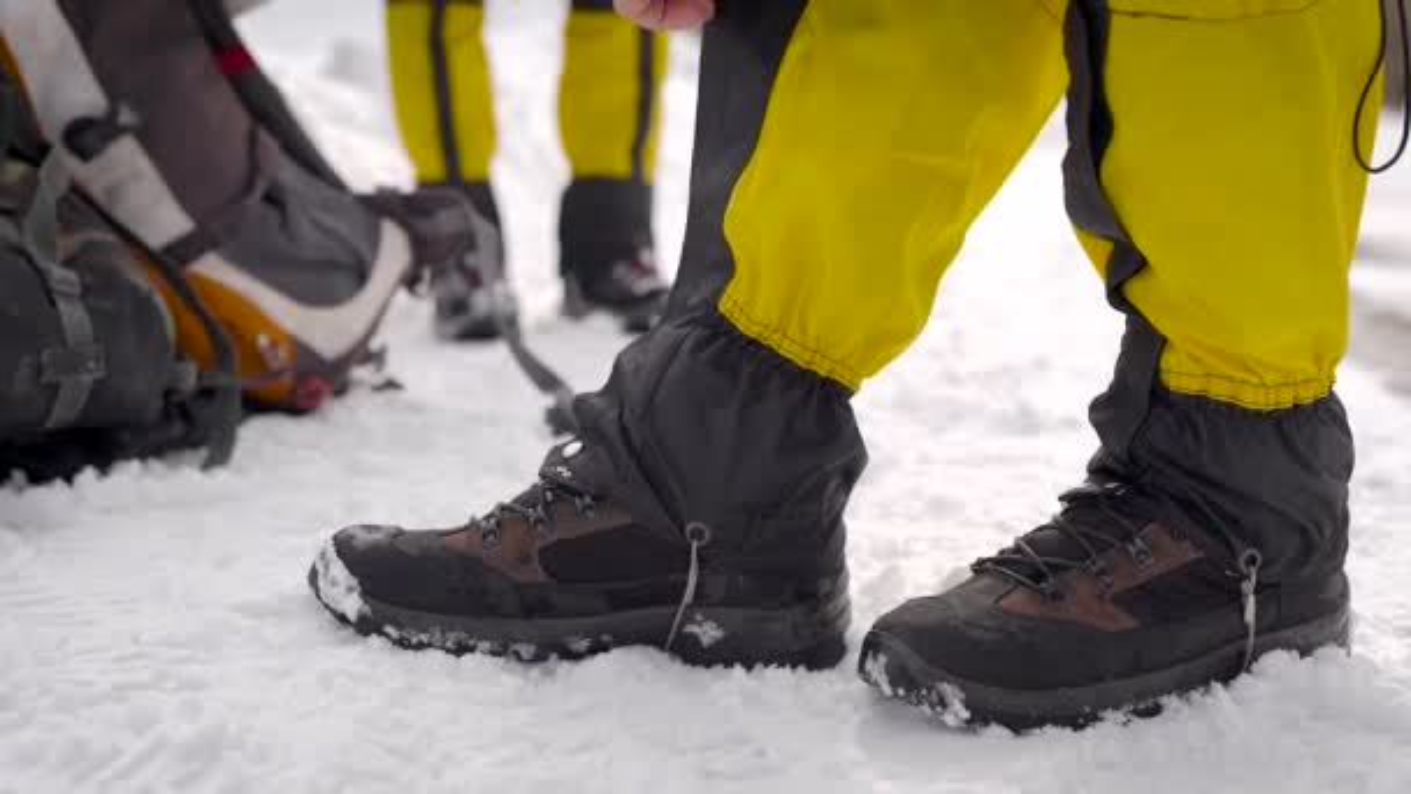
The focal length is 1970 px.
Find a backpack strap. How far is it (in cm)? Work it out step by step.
Location: (66, 302)
Edges: (45, 156), (75, 419)
Size in the image = sqrt((75 - 45)^2 + (419 - 156)^2) = 265 px
Physical size ≈ 17.9 cm
Distance = focal length * physical size / size in the image = 1970 * 17.9 / 265 = 133.1 cm
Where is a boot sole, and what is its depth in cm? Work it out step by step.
Location: (611, 632)
Edges: (319, 600), (843, 641)
Size in the image = sqrt((843 - 319)^2 + (641 - 600)^2) = 526 px
Physical size ≈ 29.5 cm
Distance = focal length * physical size / size in the image = 1970 * 29.5 / 526 = 110.5 cm
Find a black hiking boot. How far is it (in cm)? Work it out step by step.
Location: (583, 586)
Edges: (314, 567), (848, 600)
Size in the image = sqrt((848 - 314)^2 + (600 - 567)^2) = 535 px
Physical size ≈ 30.0 cm
Distance = focal length * physical size / size in the image = 1970 * 30.0 / 535 = 110.5 cm
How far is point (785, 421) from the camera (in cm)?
107.0
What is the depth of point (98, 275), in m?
1.378
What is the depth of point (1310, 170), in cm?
99.5
